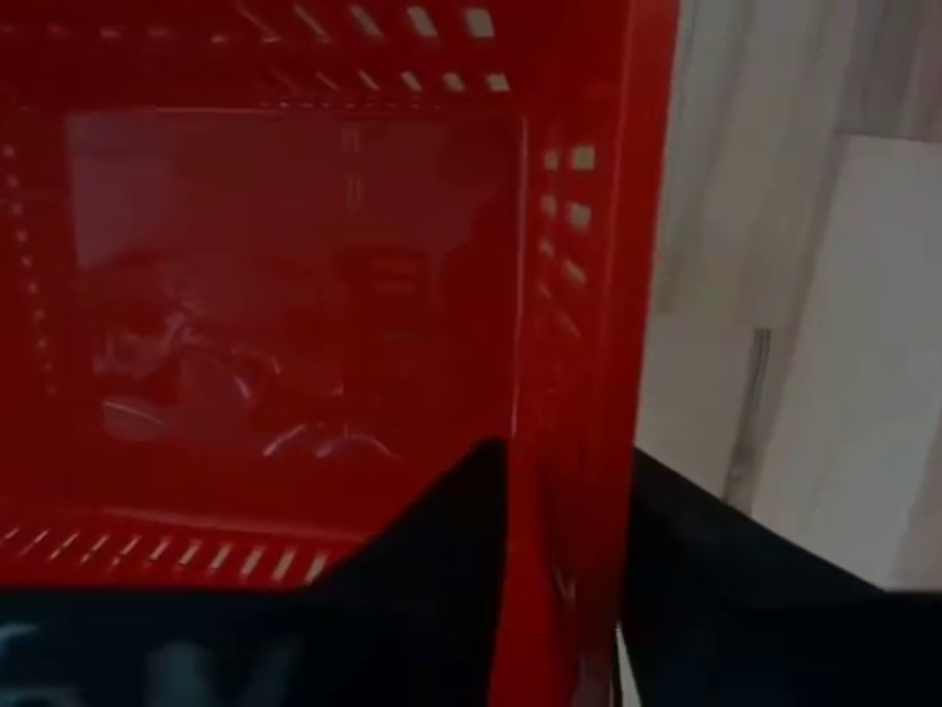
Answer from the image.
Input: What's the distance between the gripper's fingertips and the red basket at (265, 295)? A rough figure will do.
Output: 4 in
